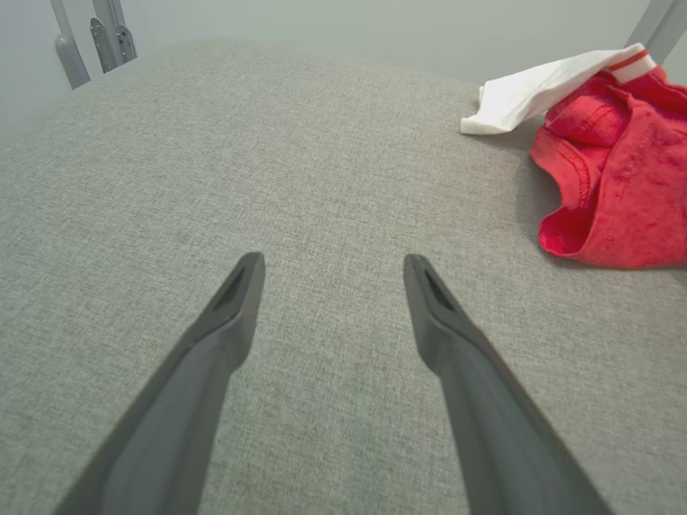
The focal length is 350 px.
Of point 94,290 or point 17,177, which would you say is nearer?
point 94,290

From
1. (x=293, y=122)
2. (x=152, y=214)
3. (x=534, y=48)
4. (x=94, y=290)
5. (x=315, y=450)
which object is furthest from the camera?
(x=534, y=48)

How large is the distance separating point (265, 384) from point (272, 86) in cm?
25.7

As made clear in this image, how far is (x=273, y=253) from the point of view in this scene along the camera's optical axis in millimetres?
176

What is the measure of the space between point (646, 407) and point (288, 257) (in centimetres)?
17.0

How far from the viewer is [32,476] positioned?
0.368 feet

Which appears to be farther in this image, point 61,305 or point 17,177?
point 17,177

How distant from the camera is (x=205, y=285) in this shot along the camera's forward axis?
0.526 feet

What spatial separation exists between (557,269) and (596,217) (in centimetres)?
3.1

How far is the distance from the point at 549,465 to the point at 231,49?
431 mm

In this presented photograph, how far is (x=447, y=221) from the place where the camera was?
20.4cm

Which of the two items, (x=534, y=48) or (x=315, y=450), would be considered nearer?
(x=315, y=450)

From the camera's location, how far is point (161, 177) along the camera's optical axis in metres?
0.202

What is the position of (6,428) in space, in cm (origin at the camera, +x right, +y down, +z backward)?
(-12.6, 6.5, -11.8)

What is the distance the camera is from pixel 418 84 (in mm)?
342

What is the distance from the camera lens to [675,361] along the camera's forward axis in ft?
0.546

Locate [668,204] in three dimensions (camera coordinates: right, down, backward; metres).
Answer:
(0.174, -0.028, -0.191)

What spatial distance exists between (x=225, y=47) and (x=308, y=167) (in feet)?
0.822

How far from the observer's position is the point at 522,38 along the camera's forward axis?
58.7 centimetres

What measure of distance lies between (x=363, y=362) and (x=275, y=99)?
22.6cm

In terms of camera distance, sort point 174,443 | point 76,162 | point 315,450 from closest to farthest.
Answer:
point 174,443, point 315,450, point 76,162

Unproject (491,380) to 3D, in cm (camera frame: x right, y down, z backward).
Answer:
(2.8, 2.3, -6.8)

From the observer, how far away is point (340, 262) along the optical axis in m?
0.177
